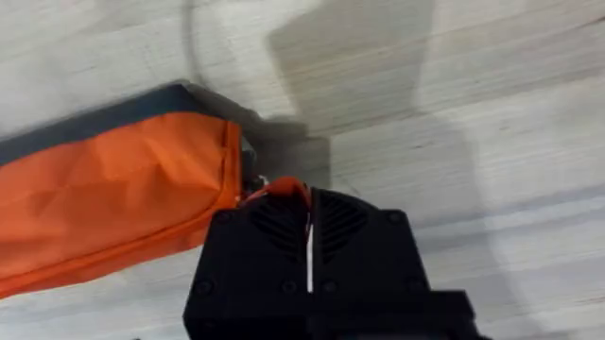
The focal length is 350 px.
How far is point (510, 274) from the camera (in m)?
0.273
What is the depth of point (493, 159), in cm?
22.5
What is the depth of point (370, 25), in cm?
18.7
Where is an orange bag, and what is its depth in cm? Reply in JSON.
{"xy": [112, 197], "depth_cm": 17.6}
